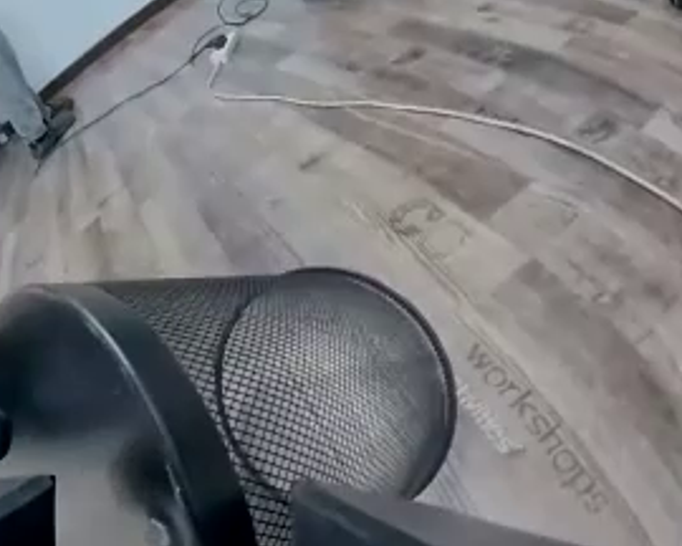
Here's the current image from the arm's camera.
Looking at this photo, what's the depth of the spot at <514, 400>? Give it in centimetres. 36.8 cm
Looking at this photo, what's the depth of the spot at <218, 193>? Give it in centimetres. 68.1 cm
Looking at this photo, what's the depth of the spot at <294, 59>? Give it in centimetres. 93.9 cm
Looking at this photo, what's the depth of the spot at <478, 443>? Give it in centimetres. 35.2 cm
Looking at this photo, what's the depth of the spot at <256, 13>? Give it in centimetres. 131.9 cm
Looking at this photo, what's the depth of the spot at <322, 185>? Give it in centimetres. 61.3 cm
